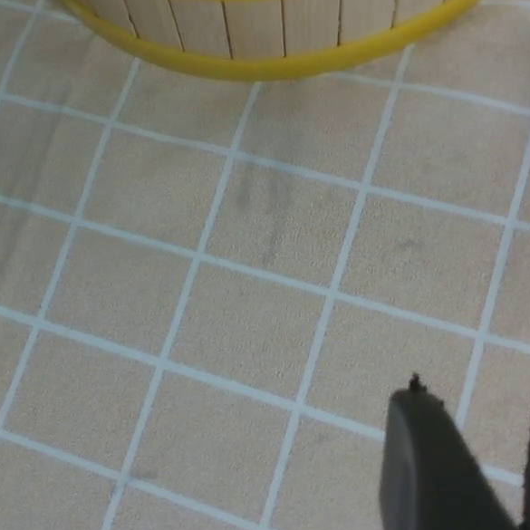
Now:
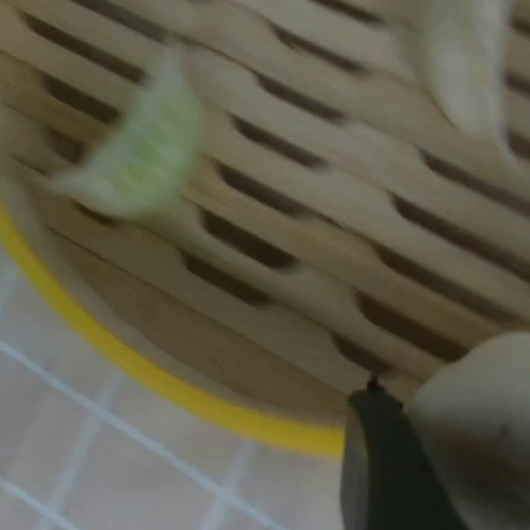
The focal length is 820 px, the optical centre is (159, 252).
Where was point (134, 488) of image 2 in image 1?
[152, 177]
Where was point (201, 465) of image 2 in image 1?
[208, 139]
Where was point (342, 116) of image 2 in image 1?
out of view
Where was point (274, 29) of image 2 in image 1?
out of view
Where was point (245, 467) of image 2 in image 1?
[246, 130]
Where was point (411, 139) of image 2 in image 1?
out of view
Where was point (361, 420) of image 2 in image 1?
on the gripper
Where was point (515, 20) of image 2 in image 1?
out of view
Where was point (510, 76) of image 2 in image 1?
out of view
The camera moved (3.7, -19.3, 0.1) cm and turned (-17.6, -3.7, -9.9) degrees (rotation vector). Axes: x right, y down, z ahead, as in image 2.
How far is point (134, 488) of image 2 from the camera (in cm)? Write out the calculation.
Match in image 1: (152, 177)
Lens distortion: small
Without the rotation = (152, 177) rotated by (17.6, 3.7, 9.9) degrees = (244, -88)
Shift in y = -88 - 488 = -576 px
Pixels from centre = -88 - 252 = -340 px
Depth = (focal length · move down - pixels from centre · move ahead) / shift = (820 · (-19.3) - (-340) · 0.1) / (-576) = (-15826 - (-34)) / (-576) = -15792 / (-576) = 27.4 cm
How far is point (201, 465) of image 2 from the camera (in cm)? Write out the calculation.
Match in image 1: (208, 139)
Lens distortion: small
Without the rotation = (208, 139) rotated by (17.6, 3.7, 9.9) degrees = (313, -122)
Shift in y = -122 - 465 = -587 px
Pixels from centre = -122 - 252 = -374 px
Depth = (focal length · move down - pixels from centre · move ahead) / shift = (820 · (-19.3) - (-374) · 0.1) / (-587) = (-15826 - (-37.4)) / (-587) = -15788.6 / (-587) = 26.9 cm
